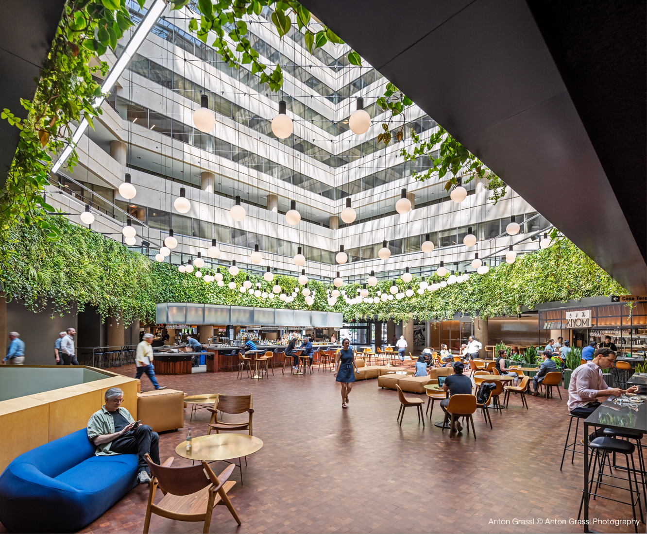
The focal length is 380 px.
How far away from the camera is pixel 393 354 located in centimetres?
2134

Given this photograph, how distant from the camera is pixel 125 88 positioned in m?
17.0

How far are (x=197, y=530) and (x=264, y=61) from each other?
25.6m

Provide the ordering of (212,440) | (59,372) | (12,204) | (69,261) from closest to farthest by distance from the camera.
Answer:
(12,204), (212,440), (59,372), (69,261)

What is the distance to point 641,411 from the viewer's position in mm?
4125

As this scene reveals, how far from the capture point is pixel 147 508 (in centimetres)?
304

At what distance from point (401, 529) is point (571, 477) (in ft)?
8.32

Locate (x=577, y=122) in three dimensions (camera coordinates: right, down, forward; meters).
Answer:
(1.27, -0.72, 1.89)

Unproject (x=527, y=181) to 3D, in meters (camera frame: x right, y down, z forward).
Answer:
(1.56, -0.65, 2.89)

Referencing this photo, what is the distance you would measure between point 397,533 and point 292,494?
123 cm

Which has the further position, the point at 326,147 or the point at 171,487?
the point at 326,147

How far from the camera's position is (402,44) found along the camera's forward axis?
57.7 inches

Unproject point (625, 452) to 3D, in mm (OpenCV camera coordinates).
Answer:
(2867, 1757, 3596)

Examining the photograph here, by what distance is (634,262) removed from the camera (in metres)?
5.84

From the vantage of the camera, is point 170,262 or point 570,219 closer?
point 570,219

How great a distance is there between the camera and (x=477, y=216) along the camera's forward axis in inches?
794

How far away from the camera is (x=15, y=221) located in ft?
14.1

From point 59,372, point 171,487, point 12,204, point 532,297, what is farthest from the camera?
point 532,297

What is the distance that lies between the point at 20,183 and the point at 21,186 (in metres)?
0.03

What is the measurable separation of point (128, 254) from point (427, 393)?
12.9 meters

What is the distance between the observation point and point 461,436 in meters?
6.31

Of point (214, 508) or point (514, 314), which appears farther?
point (514, 314)

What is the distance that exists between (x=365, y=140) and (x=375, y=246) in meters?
7.35
